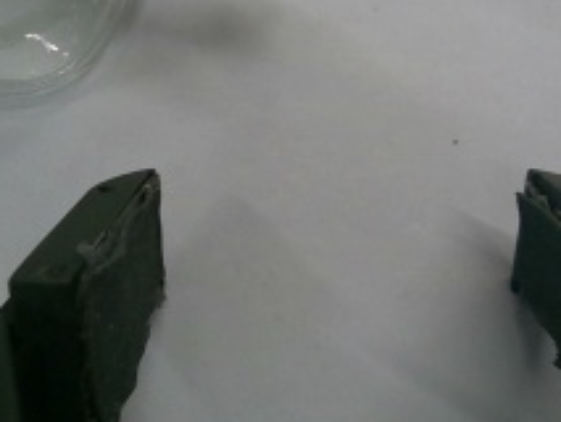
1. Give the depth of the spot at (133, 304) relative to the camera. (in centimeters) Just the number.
8
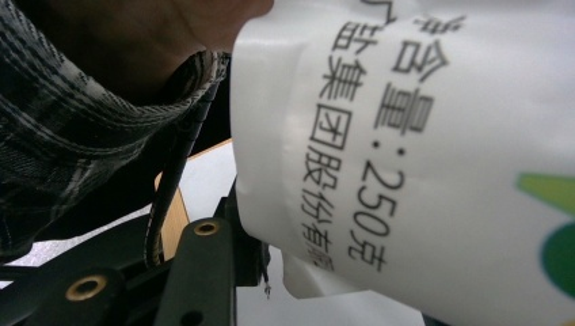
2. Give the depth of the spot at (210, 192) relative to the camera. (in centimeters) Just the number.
32
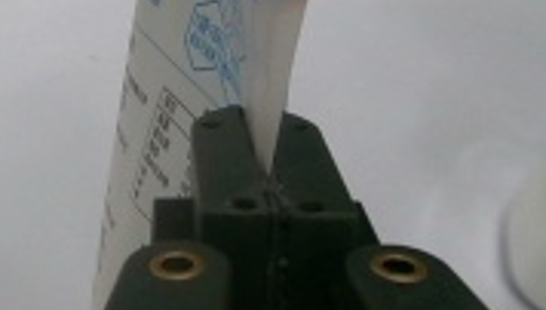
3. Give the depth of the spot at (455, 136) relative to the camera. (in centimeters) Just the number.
33
